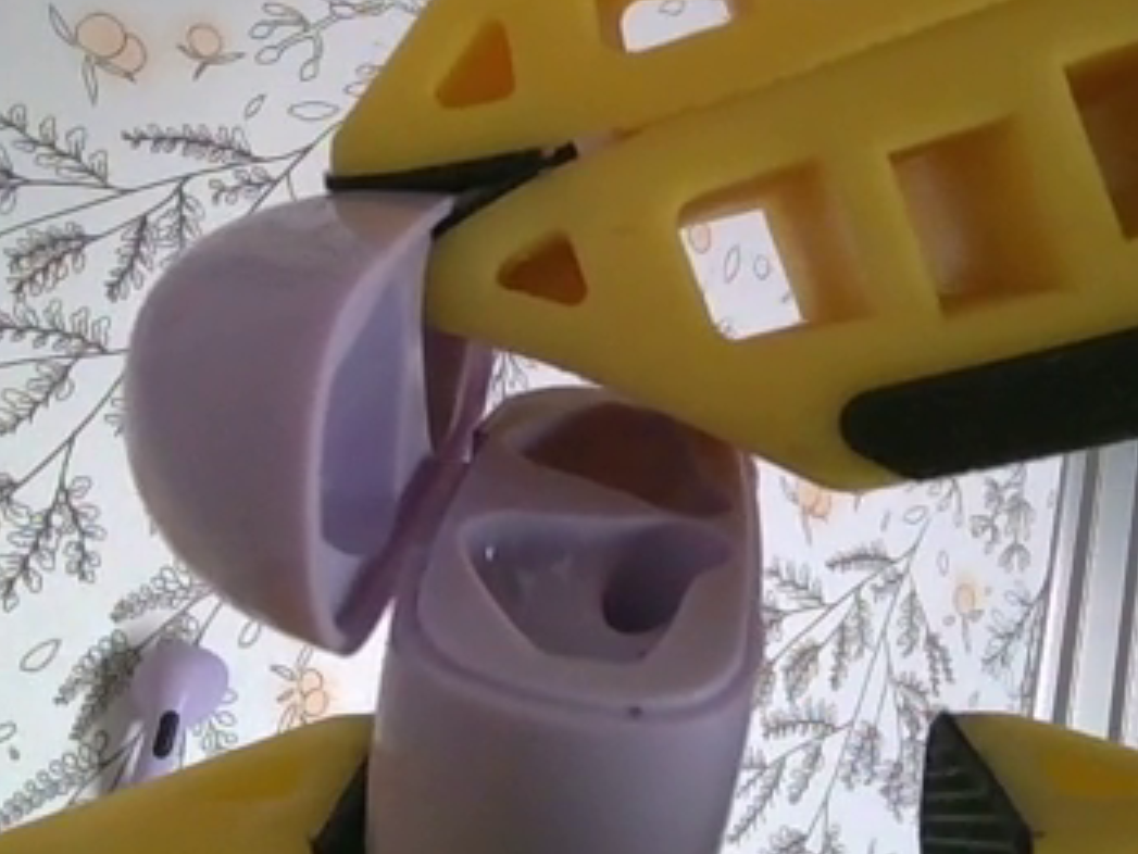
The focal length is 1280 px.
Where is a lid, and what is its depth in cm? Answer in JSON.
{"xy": [298, 405], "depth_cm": 6.3}
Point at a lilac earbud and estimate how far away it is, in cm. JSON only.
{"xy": [174, 689], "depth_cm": 21.6}
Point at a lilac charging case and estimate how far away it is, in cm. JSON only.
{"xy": [559, 549], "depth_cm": 7.9}
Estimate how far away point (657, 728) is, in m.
0.063
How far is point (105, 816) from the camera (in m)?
0.074
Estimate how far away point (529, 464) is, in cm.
8.6
